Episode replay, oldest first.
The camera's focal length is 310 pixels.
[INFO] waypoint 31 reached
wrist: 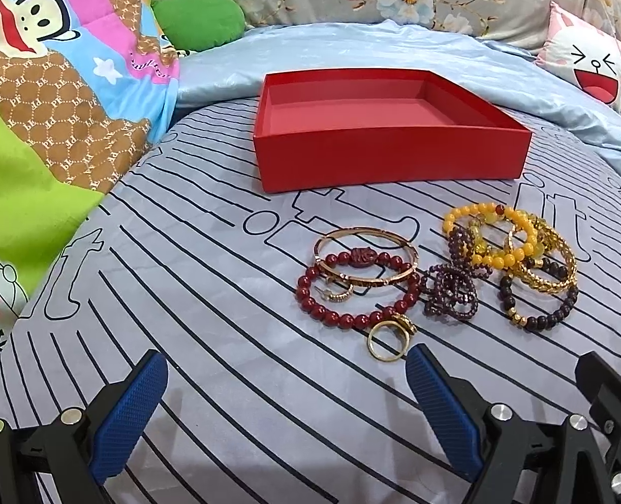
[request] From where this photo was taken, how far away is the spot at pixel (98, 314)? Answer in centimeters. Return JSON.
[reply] {"estimate_cm": 16.3}
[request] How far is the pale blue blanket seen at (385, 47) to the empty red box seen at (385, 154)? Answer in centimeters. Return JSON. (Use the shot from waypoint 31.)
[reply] {"estimate_cm": 56.3}
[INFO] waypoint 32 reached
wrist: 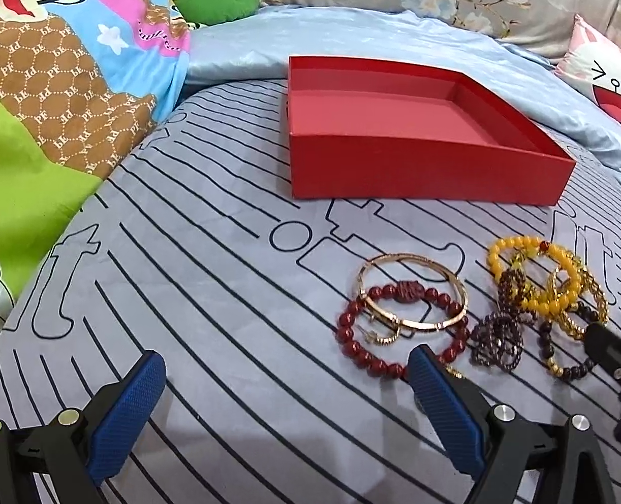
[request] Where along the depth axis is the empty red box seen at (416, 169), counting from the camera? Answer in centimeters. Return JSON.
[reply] {"estimate_cm": 19.7}
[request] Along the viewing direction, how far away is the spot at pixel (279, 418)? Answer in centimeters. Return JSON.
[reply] {"estimate_cm": 11.8}
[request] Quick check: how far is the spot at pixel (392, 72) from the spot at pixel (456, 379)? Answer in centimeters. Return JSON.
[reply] {"estimate_cm": 38.9}
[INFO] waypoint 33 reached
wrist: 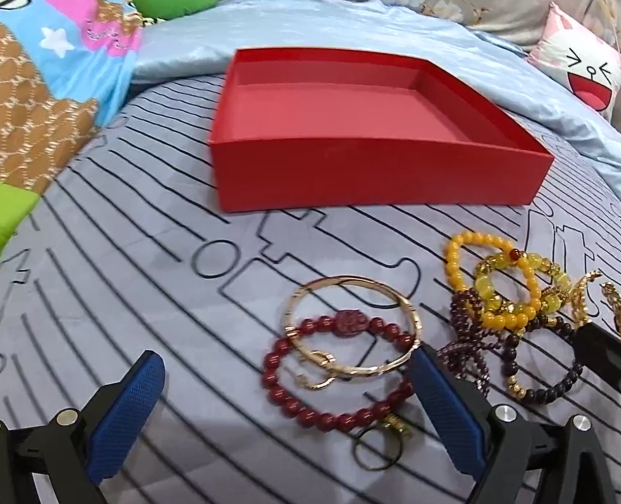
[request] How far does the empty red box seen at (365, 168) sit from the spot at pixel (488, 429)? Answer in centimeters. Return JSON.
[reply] {"estimate_cm": 14.3}
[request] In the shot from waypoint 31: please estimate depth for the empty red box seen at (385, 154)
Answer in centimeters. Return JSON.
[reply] {"estimate_cm": 22.5}
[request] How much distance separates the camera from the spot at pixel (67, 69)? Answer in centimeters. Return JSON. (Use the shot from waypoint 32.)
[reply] {"estimate_cm": 23.3}
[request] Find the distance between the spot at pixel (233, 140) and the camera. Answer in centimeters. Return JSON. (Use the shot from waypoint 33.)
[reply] {"estimate_cm": 14.6}
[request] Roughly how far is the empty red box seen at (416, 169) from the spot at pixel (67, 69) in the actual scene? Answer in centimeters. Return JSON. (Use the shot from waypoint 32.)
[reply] {"estimate_cm": 38.6}
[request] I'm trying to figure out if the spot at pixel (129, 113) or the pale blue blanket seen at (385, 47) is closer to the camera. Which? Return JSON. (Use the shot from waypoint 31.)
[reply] {"estimate": "spot at pixel (129, 113)"}
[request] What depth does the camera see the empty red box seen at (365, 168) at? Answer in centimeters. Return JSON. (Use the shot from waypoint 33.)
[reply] {"estimate_cm": 17.1}
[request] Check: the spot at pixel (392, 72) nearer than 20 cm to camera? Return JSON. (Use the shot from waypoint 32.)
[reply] {"estimate": false}
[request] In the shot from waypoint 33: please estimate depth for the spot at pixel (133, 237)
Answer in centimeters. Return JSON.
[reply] {"estimate_cm": 16.6}
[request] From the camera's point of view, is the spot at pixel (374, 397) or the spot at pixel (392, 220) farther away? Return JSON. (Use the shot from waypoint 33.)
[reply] {"estimate": "spot at pixel (392, 220)"}
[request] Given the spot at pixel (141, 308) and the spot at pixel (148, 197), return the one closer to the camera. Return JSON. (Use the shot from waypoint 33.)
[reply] {"estimate": "spot at pixel (141, 308)"}
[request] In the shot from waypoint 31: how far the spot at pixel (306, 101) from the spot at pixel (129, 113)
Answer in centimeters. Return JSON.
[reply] {"estimate_cm": 26.2}
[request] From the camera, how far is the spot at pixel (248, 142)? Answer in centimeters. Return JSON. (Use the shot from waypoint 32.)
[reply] {"estimate_cm": 26.6}
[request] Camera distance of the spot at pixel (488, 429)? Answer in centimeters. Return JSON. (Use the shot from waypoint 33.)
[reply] {"estimate_cm": 6.4}
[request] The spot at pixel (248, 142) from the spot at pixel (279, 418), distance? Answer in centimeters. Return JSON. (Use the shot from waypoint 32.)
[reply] {"estimate_cm": 22.8}
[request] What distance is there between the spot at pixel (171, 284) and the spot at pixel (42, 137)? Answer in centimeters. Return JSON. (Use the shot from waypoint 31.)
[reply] {"estimate_cm": 29.2}
